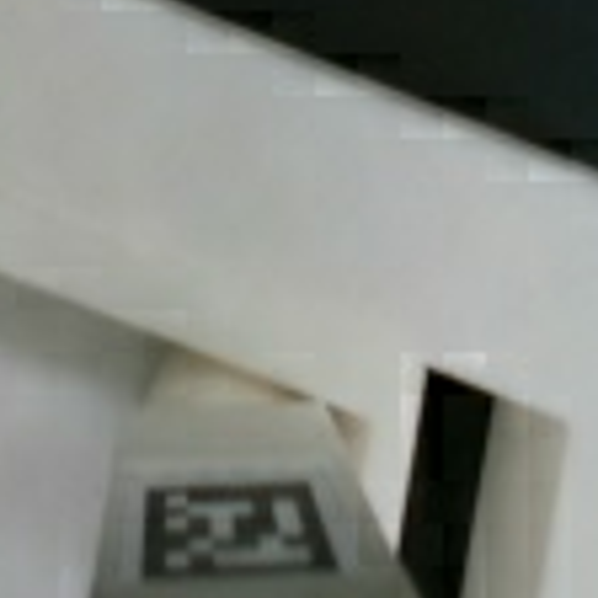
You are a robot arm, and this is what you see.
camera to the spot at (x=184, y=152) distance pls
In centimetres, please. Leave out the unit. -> 11.6
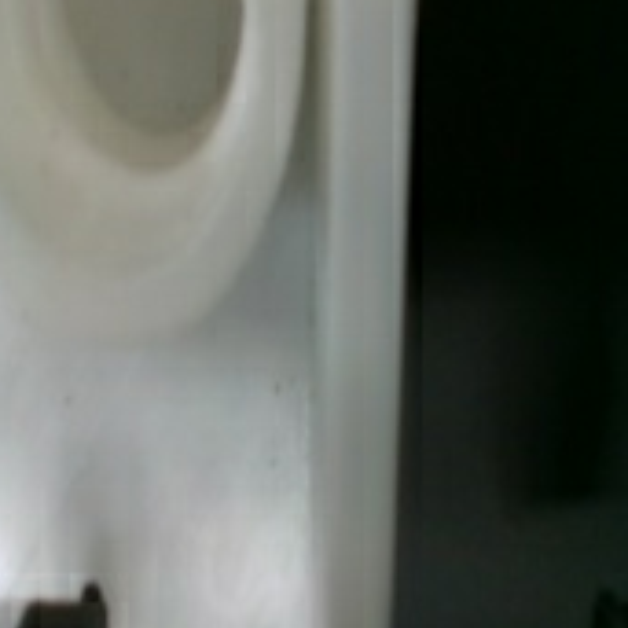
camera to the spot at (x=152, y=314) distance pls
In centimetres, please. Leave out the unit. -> 5.4
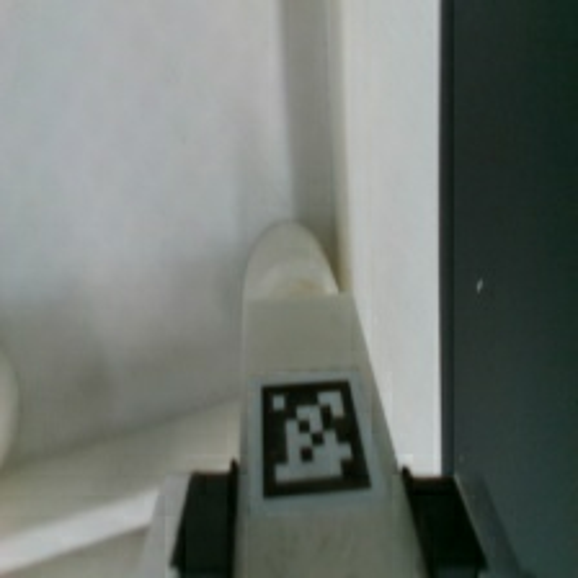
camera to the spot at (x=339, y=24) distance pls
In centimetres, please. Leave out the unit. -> 13.2
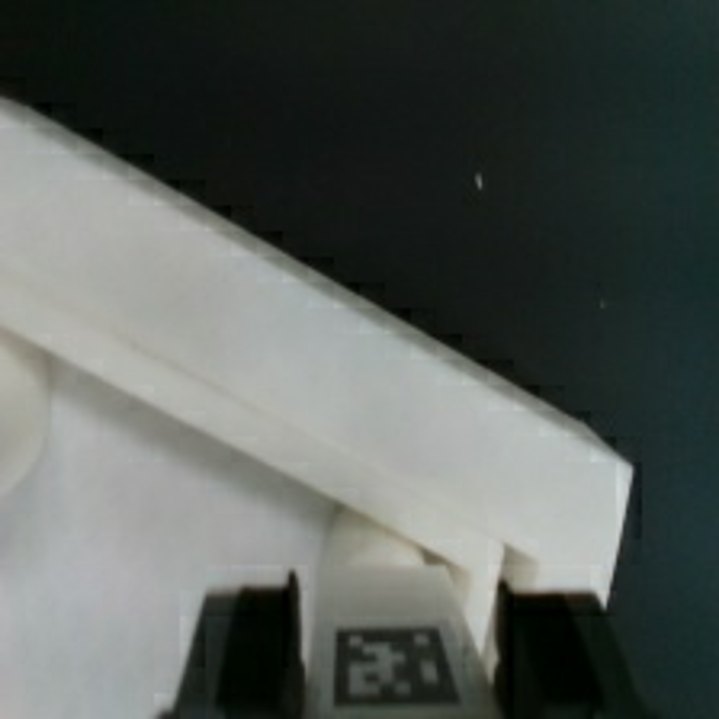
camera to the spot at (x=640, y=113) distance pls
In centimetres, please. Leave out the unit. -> 15.5
